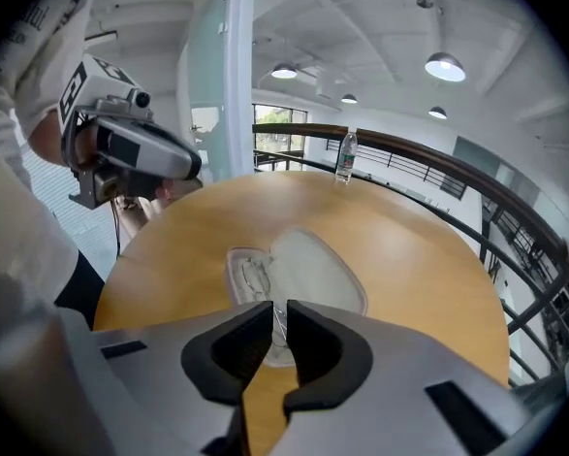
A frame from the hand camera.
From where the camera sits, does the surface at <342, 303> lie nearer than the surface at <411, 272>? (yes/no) yes
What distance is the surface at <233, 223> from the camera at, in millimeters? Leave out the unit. 335
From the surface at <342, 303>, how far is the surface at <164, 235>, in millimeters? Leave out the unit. 385
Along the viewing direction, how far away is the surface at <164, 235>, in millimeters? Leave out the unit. 290
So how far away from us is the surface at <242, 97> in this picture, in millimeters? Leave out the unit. 780
